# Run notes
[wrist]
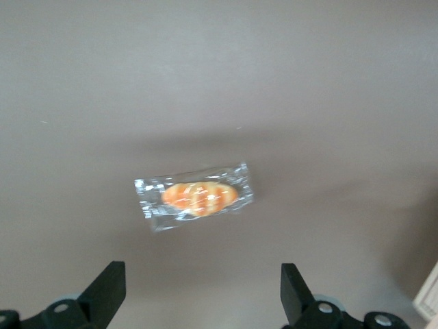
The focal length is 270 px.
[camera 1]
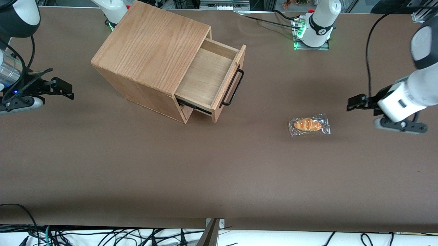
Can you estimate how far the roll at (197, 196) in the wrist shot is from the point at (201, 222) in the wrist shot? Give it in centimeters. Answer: About 5.8 cm.
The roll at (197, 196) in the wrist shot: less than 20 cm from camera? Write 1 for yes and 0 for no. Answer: 0
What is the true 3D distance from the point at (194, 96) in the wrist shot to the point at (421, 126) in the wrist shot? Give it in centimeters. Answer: About 43.2 cm.
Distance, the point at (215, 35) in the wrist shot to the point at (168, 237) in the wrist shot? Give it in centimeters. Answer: About 37.3 cm.
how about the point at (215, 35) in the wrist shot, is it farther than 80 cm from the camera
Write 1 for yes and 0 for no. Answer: 0
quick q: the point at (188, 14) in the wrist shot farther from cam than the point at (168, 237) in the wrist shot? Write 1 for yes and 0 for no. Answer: 0
